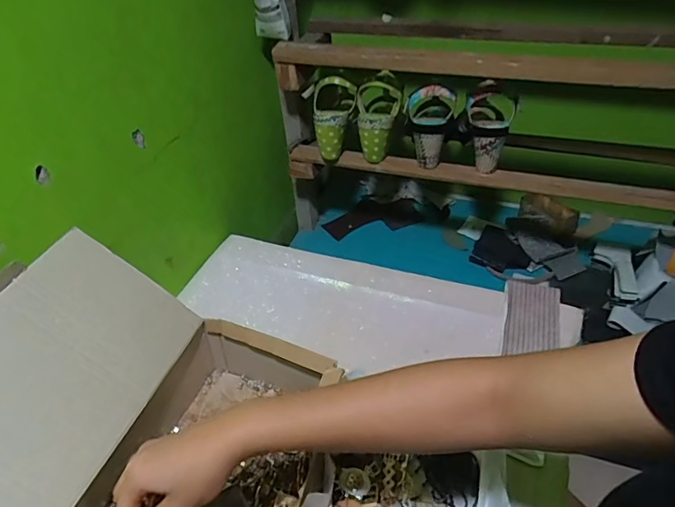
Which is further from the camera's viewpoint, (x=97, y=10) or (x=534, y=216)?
(x=534, y=216)

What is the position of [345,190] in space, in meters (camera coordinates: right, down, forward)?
(0.021, -0.166, 1.239)

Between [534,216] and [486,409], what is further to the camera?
[534,216]

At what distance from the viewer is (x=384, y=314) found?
0.74m

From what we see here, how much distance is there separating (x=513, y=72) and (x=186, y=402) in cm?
67.2

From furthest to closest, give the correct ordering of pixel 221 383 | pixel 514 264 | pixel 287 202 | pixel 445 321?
1. pixel 287 202
2. pixel 514 264
3. pixel 445 321
4. pixel 221 383

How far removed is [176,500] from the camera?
35.0 cm

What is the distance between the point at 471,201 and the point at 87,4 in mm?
930

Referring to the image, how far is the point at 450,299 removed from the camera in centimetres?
74.8

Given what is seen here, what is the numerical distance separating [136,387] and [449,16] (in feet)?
3.12

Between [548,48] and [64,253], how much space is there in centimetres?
79.6

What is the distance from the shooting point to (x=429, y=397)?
1.166ft

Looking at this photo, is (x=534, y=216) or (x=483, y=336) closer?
(x=483, y=336)

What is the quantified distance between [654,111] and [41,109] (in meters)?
1.08

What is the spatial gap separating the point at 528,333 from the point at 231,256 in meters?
0.51

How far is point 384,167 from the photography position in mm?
875

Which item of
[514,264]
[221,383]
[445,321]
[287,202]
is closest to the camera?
[221,383]

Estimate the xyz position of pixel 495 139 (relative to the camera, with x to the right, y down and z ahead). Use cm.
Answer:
(25.7, -18.6, 76.8)

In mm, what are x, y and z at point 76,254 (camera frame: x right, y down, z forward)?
(-303, 1, 545)

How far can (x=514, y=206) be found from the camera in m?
1.17

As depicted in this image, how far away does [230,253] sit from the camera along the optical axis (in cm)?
85.7

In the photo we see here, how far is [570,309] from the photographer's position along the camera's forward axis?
0.73 meters

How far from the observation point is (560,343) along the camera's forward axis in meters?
0.69
